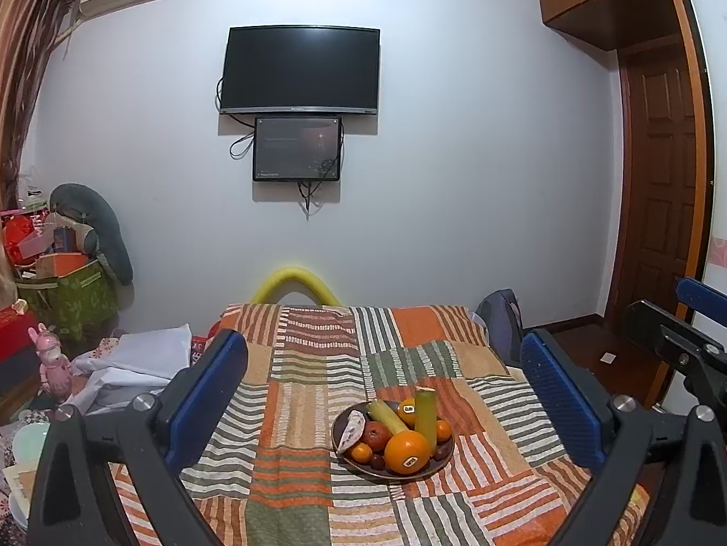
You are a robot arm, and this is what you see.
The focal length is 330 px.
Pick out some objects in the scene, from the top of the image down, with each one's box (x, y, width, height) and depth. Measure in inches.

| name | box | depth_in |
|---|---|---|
| black wall television | [220, 25, 160, 89] | 51.4 |
| black wall television | [253, 116, 89, 67] | 55.0 |
| gray backpack | [476, 289, 51, 79] | 63.7 |
| green sugarcane piece | [414, 387, 23, 64] | 17.7 |
| orange fruit | [397, 397, 18, 31] | 19.0 |
| green sugarcane piece | [367, 399, 41, 36] | 19.7 |
| dark round plate | [332, 401, 122, 82] | 18.9 |
| orange fruit | [436, 420, 17, 23] | 18.0 |
| red apple | [361, 421, 30, 31] | 16.9 |
| orange fruit | [383, 430, 49, 45] | 14.8 |
| orange fruit | [349, 442, 24, 22] | 15.7 |

